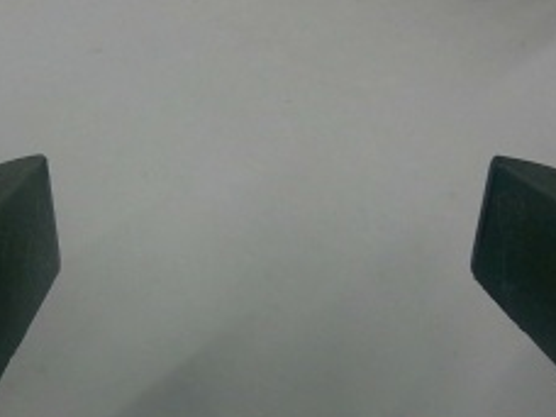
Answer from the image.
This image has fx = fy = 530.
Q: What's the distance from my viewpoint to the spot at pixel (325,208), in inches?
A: 5.9 in
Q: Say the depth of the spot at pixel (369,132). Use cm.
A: 17.2 cm
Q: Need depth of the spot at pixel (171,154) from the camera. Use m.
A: 0.161 m
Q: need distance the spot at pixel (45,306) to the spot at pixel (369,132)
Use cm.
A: 10.9 cm
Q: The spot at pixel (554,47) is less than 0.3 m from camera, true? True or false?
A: true
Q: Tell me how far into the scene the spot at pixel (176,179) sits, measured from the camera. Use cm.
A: 15.4 cm
